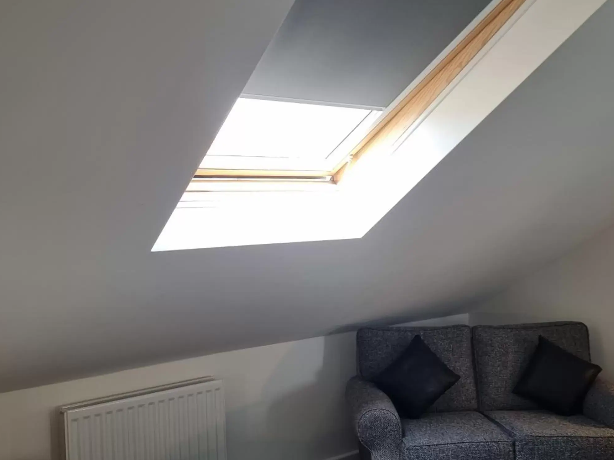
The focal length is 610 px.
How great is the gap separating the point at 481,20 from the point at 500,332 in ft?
7.33

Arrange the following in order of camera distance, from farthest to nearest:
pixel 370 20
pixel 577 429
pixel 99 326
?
pixel 577 429 → pixel 99 326 → pixel 370 20

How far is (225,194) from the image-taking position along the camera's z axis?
99.9 inches

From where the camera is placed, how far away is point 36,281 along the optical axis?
202 cm

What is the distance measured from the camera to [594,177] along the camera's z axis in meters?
2.95

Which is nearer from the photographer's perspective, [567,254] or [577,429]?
[577,429]

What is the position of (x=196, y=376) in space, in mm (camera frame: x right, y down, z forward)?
(-586, 780, 3213)

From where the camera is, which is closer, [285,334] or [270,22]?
[270,22]

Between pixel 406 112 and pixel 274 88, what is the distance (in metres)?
0.63

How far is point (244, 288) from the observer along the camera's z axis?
2.68 meters

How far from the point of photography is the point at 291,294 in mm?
2933

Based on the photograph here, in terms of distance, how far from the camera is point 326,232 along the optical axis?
2.63 m

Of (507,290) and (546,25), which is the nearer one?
(546,25)

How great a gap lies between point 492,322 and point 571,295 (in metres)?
0.65

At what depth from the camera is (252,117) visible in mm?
2418

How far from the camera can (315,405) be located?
12.1 ft

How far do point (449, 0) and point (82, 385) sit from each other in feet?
7.55

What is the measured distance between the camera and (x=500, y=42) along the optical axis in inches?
81.9

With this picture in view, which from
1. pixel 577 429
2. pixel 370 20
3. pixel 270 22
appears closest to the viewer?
pixel 270 22

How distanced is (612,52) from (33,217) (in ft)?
6.24

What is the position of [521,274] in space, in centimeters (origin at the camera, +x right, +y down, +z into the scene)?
(147, 30, 412)

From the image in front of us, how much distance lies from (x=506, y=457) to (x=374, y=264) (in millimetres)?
1168

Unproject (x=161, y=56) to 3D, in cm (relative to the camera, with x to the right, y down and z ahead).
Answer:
(-33, -40, 140)
